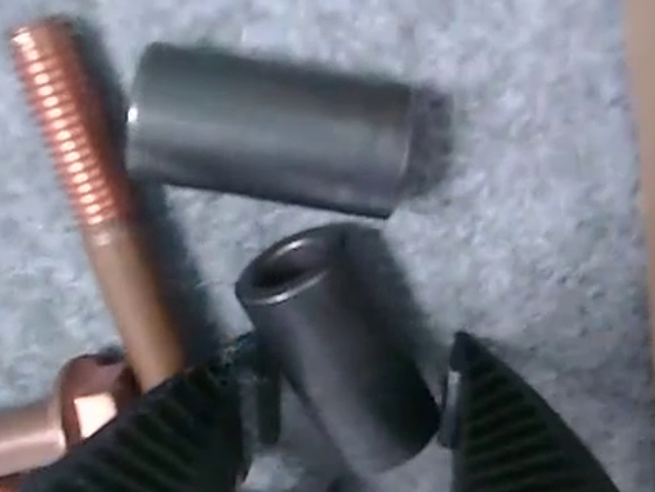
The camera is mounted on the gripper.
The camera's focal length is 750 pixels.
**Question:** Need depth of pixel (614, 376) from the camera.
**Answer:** I'd say 5in.

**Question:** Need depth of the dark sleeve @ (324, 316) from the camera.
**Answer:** I'd say 4in.

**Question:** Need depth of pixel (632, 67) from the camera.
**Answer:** I'd say 4in.

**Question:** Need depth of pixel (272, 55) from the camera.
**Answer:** I'd say 4in.

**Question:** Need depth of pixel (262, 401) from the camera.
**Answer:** I'd say 4in.

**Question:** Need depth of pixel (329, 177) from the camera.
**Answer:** I'd say 4in.

